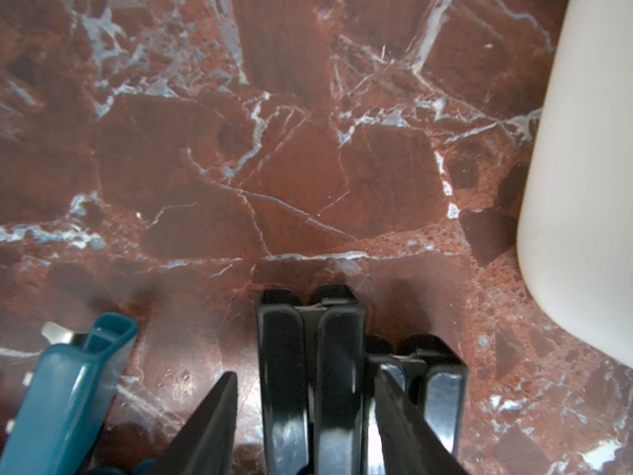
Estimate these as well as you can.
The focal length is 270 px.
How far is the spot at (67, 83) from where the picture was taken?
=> The camera is 8.9 cm from the spot at (67, 83).
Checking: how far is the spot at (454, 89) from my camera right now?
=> Approximately 10.9 cm.
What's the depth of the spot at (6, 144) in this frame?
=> Close to 8.9 cm.
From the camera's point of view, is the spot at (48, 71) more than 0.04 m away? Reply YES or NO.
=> YES
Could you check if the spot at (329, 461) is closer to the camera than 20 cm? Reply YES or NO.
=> YES
